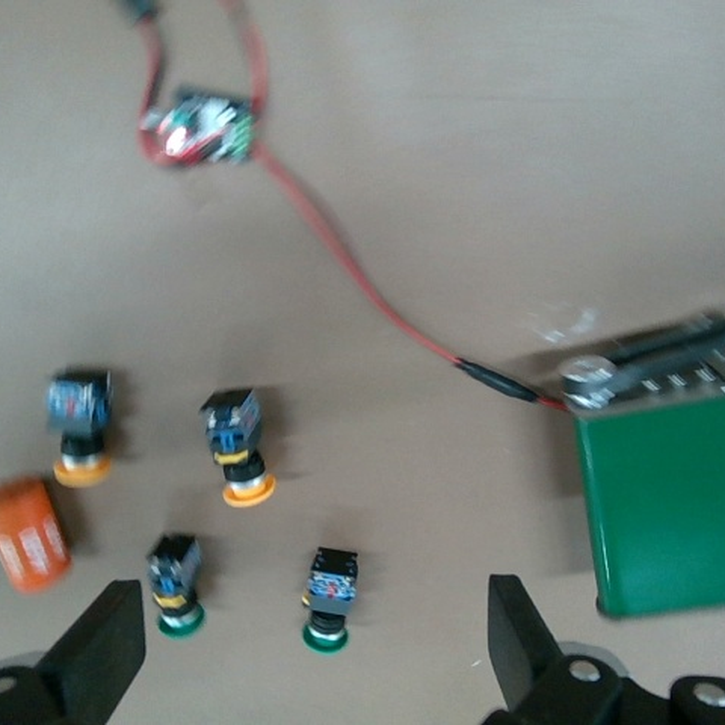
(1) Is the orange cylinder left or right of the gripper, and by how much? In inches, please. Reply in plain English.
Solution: Something like 10 inches left.
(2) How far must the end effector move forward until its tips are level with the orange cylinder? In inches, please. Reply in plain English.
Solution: That'd be 11 inches.
